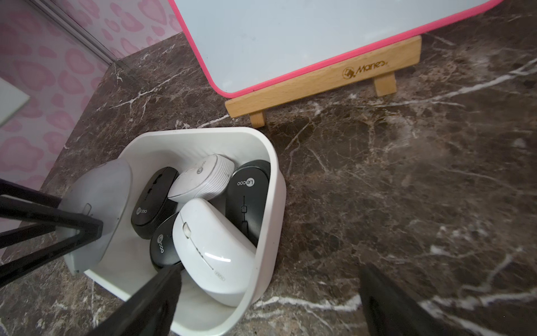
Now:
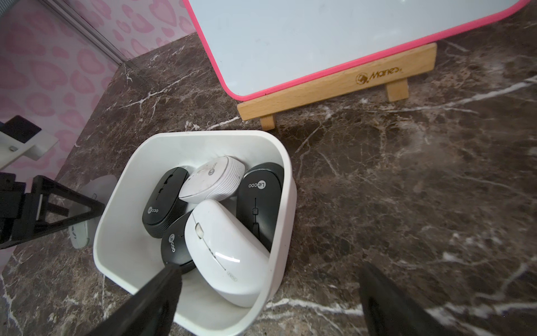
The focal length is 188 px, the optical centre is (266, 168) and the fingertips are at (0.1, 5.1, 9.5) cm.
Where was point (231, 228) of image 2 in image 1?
[218, 226]
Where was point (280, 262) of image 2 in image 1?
[267, 260]
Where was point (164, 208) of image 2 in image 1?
[153, 208]
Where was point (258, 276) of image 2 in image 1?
[246, 274]
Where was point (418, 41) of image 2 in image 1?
[404, 34]
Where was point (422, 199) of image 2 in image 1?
[410, 193]
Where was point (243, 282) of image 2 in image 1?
[231, 281]
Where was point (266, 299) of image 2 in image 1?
[252, 297]
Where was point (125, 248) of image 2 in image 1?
[114, 250]
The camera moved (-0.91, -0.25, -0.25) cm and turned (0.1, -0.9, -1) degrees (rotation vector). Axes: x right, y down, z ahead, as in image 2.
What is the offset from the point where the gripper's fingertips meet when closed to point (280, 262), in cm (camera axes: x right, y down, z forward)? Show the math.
In image 1: (267, 260)
Lens distortion: small
Corrected for the turn = (267, 260) rotated by (-0.1, 0.9, 1) degrees = (268, 260)
Parallax in x = 268 - 280 = -12 px
Pixels from centre = 268 - 266 = 2 px
Depth = (focal length * move right - pixels from centre * move ahead) / parallax = (188 * (-0.91) - 2 * (-0.25)) / (-12) = (-171.08 - (-0.5)) / (-12) = -170.58 / (-12) = 14.2 cm
Right of the camera ~ 1.1 cm
Down from the camera ~ 6.6 cm
From the fingertips = (right, down, depth) - fingertips = (1.1, 6.6, 14.2) - (0.1, 5.1, 9.5) = (1.0, 1.5, 4.7) cm
Would the fingertips close on that exact spot? no
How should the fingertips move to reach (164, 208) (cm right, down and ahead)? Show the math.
In image 1: (153, 208)
Lens distortion: small
Corrected for the turn = (153, 208) rotated by (-0.1, 0.9, 1) degrees = (156, 206)
Parallax in x = 156 - 164 = -8 px, too small to triangulate
Estimated depth ~ 25.4 cm
Right of the camera ~ -13.8 cm
Down from the camera ~ 5.0 cm
From the fingertips = (right, down, depth) - fingertips = (-13.8, 5.0, 25.4) - (0.1, 5.1, 9.5) = (-13.9, -0.1, 15.9) cm
Would the fingertips close on that exact spot? no
